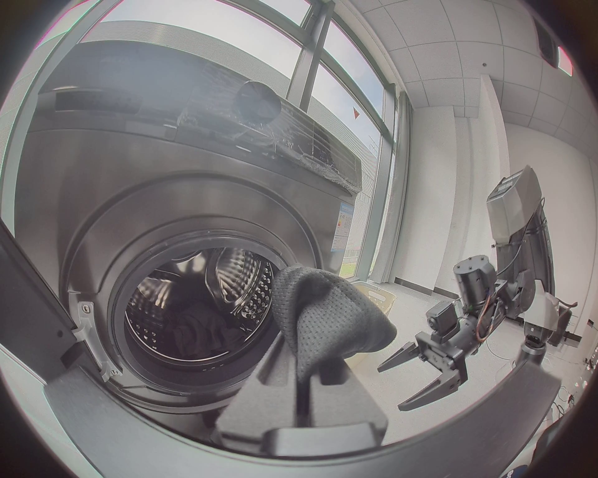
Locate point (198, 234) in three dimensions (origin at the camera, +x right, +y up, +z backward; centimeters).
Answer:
(-12.0, 0.4, -17.5)

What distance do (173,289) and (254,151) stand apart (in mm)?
457

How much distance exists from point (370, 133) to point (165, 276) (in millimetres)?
2194

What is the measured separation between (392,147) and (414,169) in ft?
1.462

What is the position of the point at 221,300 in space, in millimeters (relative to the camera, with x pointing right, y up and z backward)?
(-267, -214, -506)

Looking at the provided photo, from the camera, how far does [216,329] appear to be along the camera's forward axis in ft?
1.075

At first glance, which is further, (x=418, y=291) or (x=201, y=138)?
(x=418, y=291)

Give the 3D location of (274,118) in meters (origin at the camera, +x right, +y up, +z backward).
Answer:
(-0.034, 0.165, -0.189)

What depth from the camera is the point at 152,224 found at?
0.454 ft

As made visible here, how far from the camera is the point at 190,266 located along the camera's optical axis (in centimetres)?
41.8

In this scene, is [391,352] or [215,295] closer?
[215,295]

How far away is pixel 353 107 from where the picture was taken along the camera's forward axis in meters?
1.290

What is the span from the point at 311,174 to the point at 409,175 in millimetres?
2428

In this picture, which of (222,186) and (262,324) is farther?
(262,324)

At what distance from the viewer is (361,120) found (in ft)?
4.690

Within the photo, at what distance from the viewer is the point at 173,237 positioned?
6.15 inches

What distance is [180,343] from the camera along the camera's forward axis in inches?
10.70

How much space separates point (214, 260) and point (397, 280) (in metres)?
2.455

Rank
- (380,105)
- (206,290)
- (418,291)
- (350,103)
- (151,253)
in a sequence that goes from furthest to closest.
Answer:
(418,291) → (380,105) → (350,103) → (206,290) → (151,253)

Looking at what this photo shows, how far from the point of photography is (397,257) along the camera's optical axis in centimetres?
210.1

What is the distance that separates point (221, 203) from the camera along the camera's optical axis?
0.614ft

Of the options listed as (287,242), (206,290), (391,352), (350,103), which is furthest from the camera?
(350,103)

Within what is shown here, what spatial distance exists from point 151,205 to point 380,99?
2678 millimetres
